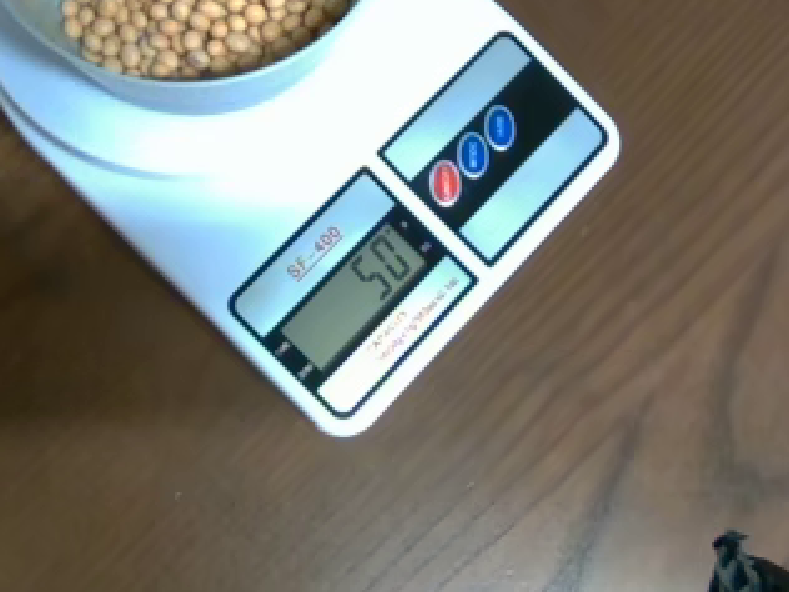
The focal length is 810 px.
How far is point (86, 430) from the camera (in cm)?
27.4
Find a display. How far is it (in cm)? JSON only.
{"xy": [368, 286], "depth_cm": 27.1}
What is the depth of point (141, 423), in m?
0.276
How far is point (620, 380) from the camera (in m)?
0.288
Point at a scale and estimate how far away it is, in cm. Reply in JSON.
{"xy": [340, 211], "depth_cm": 27.2}
